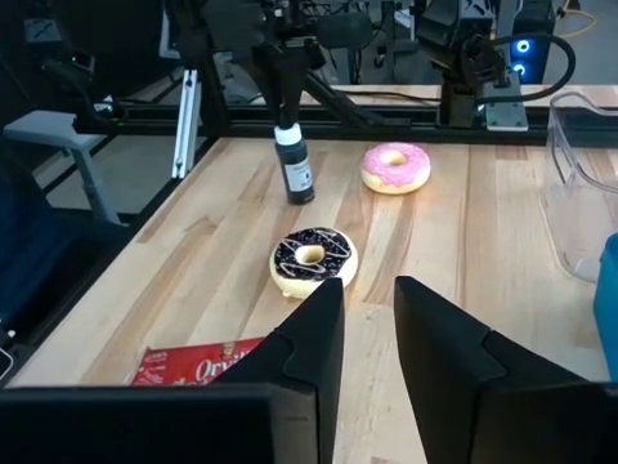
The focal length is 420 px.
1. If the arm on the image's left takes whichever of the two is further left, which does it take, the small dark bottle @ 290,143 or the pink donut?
The small dark bottle.
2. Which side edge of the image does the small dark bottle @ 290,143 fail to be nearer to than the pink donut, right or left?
Right.
